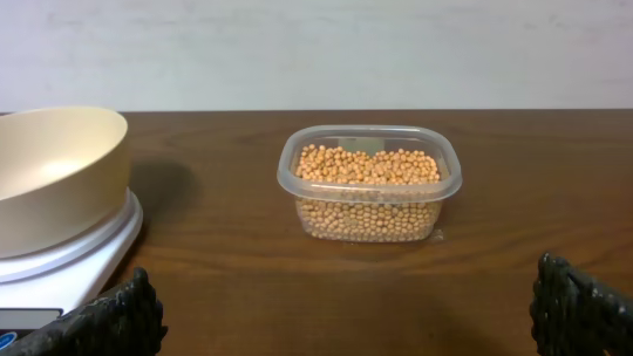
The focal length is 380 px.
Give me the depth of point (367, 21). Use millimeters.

About 543 millimeters.

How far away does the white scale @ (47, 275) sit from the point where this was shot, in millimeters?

About 305 millimeters.

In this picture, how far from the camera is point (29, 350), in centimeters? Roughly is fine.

About 7 centimeters.

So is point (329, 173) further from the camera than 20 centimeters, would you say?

Yes.

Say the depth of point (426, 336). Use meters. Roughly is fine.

About 0.27 meters.

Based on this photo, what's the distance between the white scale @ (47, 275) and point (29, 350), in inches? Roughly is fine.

About 11 inches.

